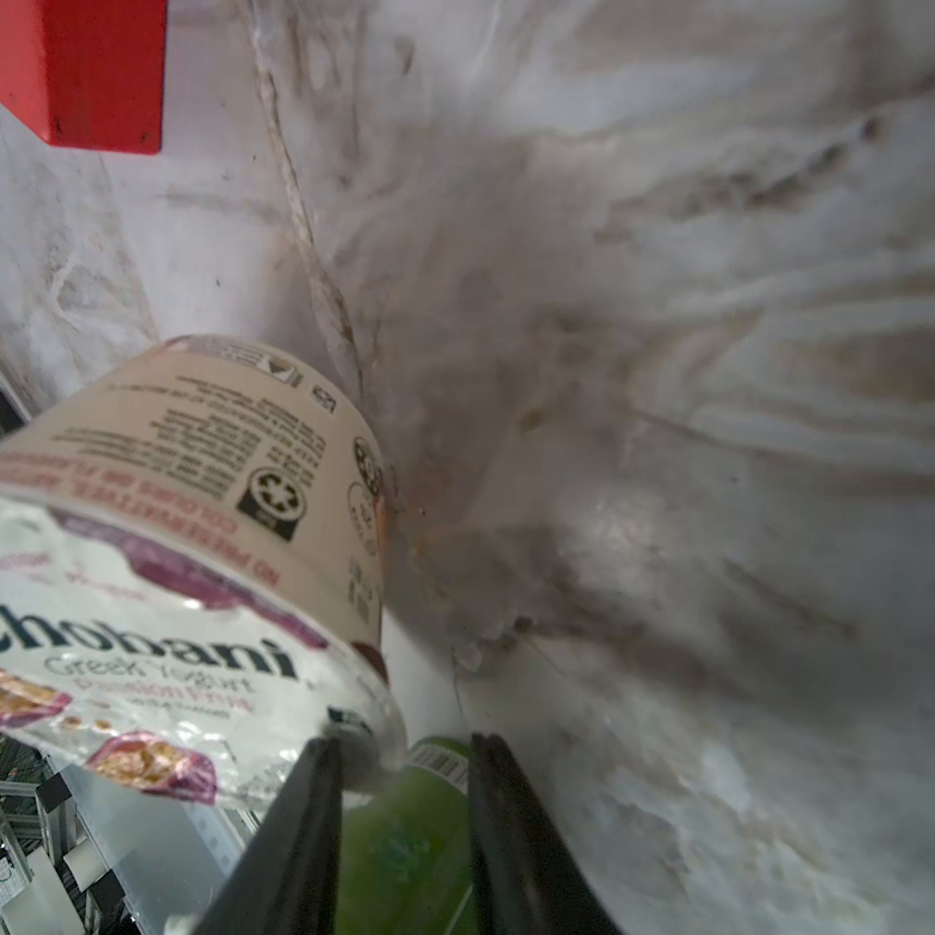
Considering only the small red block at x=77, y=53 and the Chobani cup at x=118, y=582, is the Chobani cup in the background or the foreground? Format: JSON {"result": "the foreground"}
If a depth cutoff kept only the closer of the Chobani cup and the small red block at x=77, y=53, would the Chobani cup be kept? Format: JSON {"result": "yes"}
